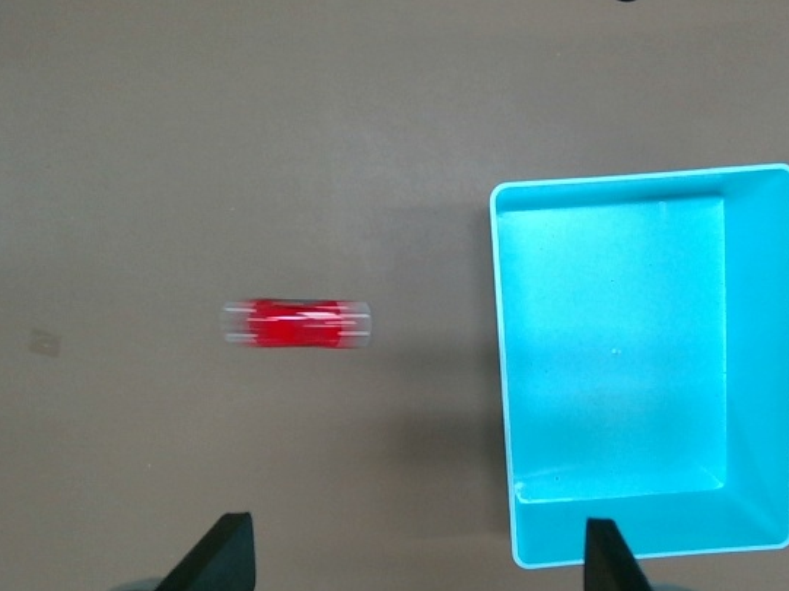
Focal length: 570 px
Measured from the fingertips, the blue box at (619, 353) is seventeen inches away.
